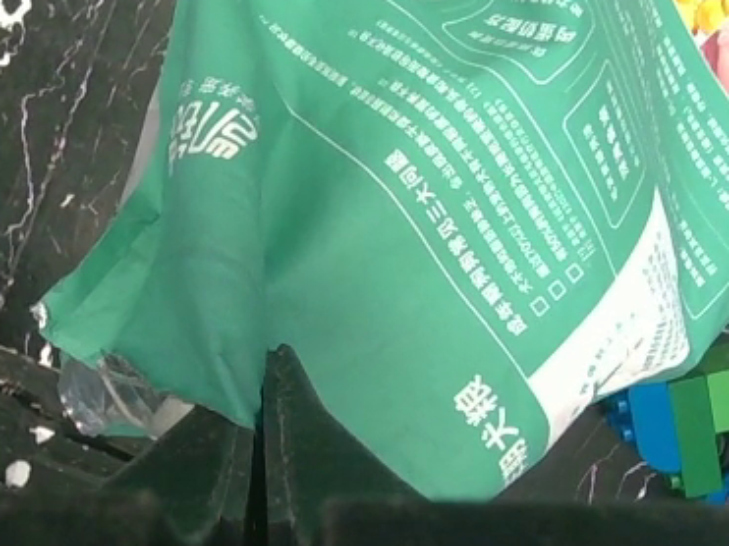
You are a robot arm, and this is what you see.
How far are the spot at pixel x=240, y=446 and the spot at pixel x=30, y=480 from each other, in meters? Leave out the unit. 0.382
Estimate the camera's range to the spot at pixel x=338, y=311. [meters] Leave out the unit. 0.152
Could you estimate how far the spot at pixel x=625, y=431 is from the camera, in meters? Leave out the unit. 0.408
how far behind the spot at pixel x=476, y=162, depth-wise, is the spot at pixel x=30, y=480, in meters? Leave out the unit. 0.254
